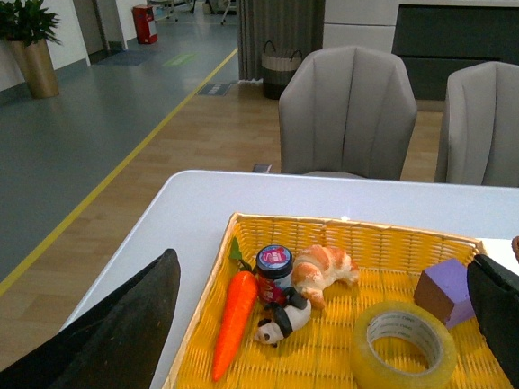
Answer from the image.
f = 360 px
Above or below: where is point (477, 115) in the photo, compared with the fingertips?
In the photo, point (477, 115) is above the fingertips.

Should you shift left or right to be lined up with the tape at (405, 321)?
Looks like right.

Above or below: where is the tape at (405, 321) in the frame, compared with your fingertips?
In the frame, the tape at (405, 321) is below the fingertips.

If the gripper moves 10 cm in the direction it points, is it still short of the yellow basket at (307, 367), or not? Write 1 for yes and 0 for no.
1

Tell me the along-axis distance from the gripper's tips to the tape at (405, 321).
Roughly 22.0 cm ahead of the tips.

